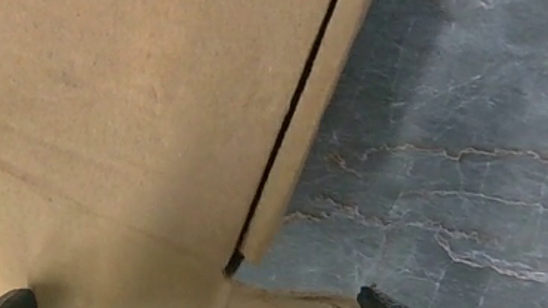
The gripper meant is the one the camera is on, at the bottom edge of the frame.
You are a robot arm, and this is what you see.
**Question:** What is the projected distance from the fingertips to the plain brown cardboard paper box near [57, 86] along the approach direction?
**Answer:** About 1.2 in

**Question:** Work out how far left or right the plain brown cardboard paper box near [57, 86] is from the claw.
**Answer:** Left: 1.2 in

